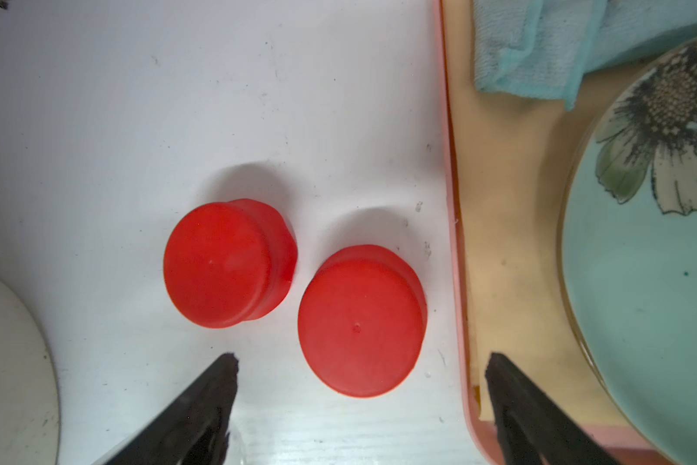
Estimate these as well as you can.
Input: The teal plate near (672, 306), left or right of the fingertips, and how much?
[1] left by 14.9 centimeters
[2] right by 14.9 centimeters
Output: 2
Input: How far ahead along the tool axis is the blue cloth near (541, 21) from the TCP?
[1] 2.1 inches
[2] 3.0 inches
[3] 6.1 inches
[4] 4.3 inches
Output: 4
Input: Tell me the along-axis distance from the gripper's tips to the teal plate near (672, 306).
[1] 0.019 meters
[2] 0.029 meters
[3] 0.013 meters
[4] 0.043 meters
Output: 4
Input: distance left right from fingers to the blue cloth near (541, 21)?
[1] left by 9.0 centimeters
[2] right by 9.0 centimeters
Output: 2
